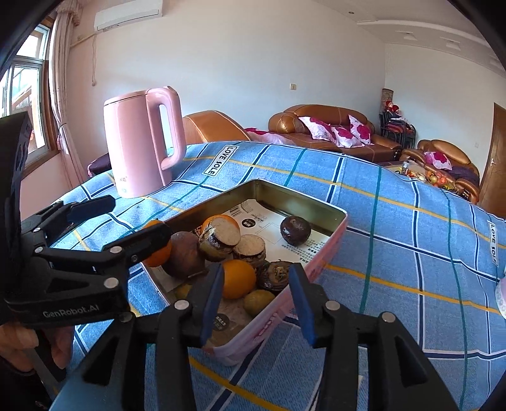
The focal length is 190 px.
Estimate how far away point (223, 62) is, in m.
1.702
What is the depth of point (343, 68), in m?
2.277
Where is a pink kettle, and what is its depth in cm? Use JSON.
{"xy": [141, 164], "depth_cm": 32.7}
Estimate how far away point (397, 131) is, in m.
2.563
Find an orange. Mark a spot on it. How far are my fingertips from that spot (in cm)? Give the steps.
Where the fingertips would meet: pixel (256, 271), depth ≈ 12.9 cm
Orange: pixel (239, 273), depth ≈ 16.3 cm
Ahead = object depth - fingertip depth = 16.3 - 12.9 = 3.4 cm
Right of the fingertips ≈ -1.4 cm
Down from the fingertips ≈ 1.1 cm
Straight-line distance = √(ahead² + right² + down²) = √(3.4² + (-1.4)² + 1.1²) = 3.8 cm
